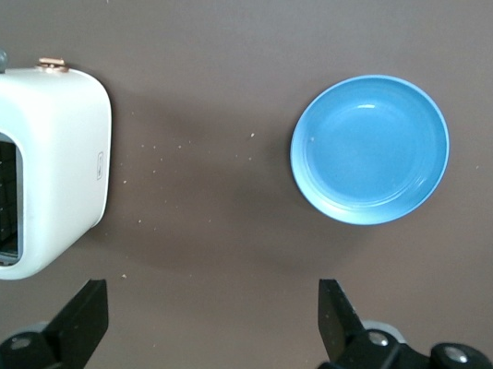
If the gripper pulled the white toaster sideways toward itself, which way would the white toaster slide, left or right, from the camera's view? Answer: right
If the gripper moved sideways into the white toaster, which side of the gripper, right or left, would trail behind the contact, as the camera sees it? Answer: right
